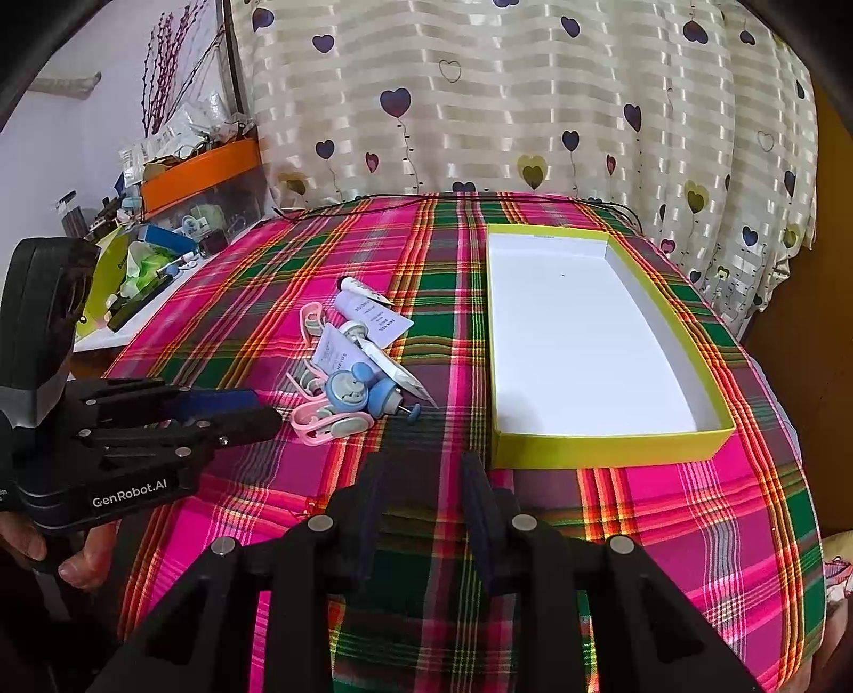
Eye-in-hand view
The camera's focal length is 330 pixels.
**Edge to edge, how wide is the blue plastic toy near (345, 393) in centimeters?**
2.3 cm

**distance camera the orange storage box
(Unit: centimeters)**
52.1 cm

